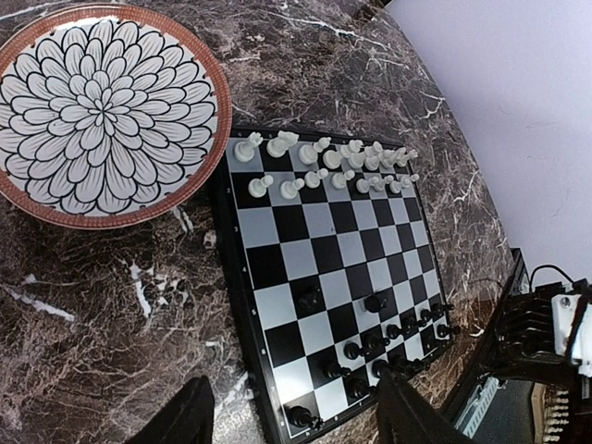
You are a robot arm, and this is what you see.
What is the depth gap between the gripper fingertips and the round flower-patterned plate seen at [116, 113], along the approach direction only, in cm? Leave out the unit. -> 17.1
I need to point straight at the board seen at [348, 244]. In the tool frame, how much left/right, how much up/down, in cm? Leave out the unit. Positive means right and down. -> (5.4, 5.5)
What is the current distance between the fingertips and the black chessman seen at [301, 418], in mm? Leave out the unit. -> 163
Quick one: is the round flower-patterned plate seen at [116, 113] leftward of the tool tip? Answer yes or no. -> yes
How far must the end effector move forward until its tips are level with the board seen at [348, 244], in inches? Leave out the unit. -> 8.1
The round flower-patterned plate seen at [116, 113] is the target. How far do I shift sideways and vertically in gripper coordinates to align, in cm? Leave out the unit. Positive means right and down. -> (-14.1, -7.9)
